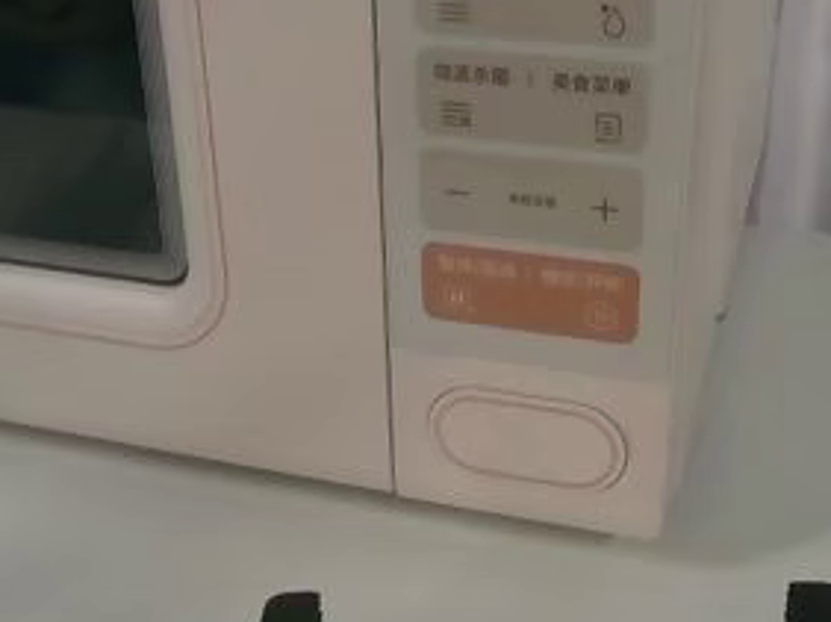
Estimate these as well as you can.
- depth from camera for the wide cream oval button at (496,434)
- around 0.329 meters
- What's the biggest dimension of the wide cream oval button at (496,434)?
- around 0.055 meters
